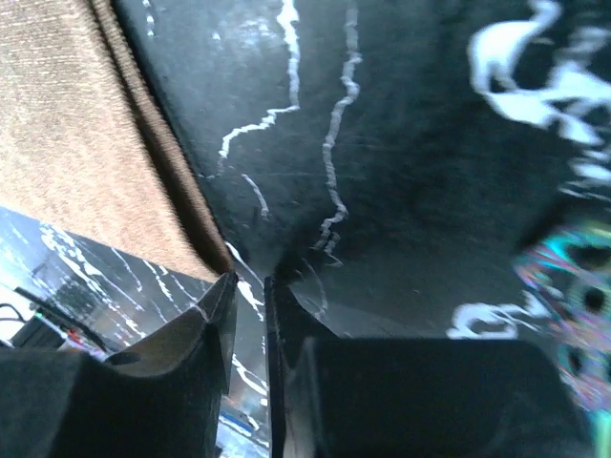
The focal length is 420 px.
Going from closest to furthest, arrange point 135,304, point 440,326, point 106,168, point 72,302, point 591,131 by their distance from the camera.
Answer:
point 591,131
point 440,326
point 106,168
point 135,304
point 72,302

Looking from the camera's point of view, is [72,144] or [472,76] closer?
[472,76]

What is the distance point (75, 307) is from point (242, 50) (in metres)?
0.453

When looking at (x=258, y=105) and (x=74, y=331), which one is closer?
(x=258, y=105)

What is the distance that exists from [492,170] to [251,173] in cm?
5.9

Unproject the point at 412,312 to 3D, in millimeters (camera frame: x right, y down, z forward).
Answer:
(31, 24, 123)

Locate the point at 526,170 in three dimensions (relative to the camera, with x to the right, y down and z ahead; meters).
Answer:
(0.038, -0.010, 0.074)

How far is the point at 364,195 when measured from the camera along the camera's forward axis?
9.7 centimetres

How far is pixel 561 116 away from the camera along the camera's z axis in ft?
0.214

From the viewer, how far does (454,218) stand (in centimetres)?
9.0

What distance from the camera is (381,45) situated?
0.229ft

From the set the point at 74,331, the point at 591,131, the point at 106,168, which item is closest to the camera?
the point at 591,131

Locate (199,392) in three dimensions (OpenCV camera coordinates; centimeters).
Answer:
(-2.3, 3.5, 8.6)

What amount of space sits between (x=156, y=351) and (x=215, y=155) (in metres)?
0.058

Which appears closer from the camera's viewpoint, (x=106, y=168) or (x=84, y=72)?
(x=84, y=72)

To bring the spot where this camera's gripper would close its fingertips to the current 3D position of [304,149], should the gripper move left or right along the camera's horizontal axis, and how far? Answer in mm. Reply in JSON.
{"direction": "right", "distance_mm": 20}

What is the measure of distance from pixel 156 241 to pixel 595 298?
14.1 centimetres

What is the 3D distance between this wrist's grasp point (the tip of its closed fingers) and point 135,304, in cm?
17.8

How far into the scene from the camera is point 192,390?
0.078 m

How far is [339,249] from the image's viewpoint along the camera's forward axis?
11.8 centimetres

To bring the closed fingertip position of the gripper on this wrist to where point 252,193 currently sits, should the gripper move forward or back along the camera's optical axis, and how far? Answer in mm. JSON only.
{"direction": "back", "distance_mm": 30}

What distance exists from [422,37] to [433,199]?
0.111 feet

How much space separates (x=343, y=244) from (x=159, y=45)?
0.068 metres

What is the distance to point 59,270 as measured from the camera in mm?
337

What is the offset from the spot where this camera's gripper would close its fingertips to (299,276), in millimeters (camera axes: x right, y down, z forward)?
(18, -3, -8)

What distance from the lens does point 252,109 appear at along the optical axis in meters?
0.094

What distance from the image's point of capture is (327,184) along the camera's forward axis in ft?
0.329
